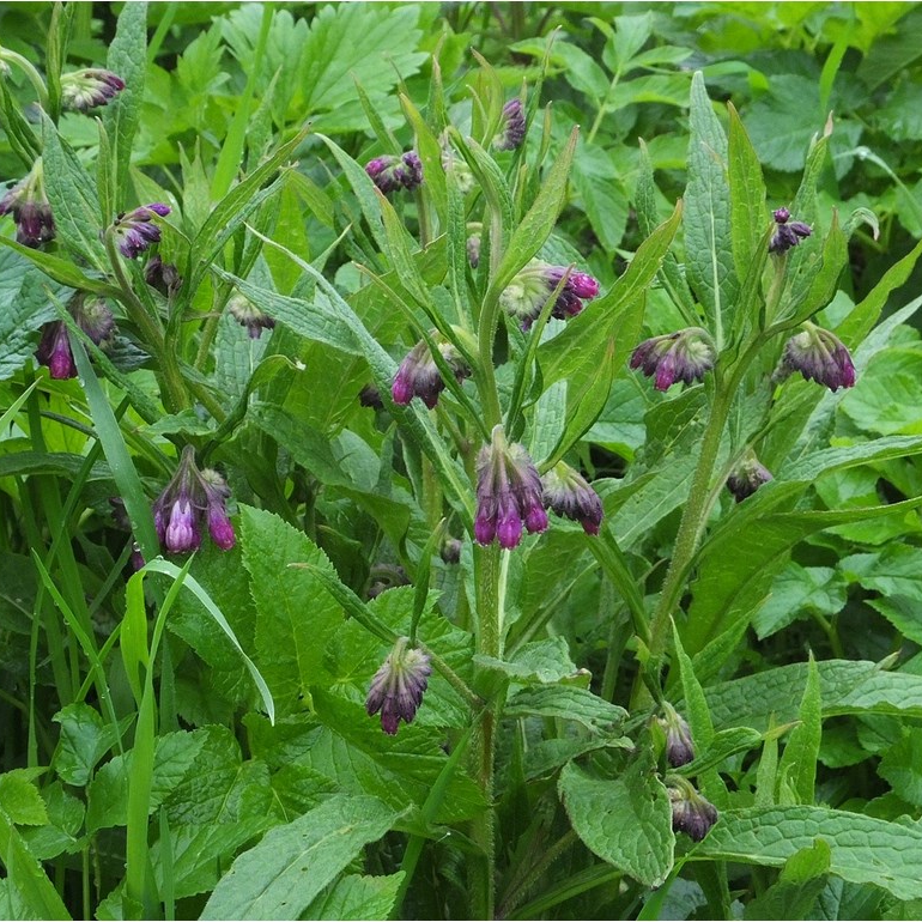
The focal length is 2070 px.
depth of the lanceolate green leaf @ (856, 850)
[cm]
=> Roughly 67.7 cm.
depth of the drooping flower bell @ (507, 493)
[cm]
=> Roughly 63.2 cm.
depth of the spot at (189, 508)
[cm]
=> Roughly 71.6 cm.
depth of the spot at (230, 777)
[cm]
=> Roughly 72.5 cm.
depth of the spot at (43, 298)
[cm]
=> Roughly 76.9 cm.
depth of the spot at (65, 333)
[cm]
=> Roughly 74.2 cm.
